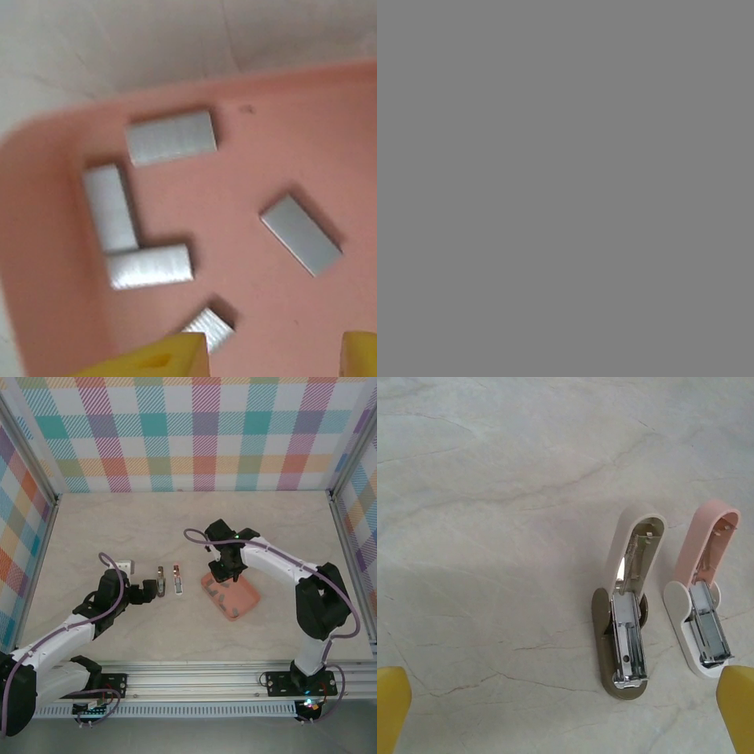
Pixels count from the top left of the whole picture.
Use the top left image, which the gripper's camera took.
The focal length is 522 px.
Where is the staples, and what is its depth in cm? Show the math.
Position in the image: (171, 135)
Opposite edges: (129, 146), (212, 129)
Apparent size = √((212 − 129)² + (146 − 129)²) = 85 px
Real size ≈ 2.6 cm
Depth = focal length × real size / apparent size = 522 × 2.6 / 85 = 16.0 cm
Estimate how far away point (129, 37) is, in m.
0.158
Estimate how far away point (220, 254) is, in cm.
17.1
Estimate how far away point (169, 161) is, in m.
0.164
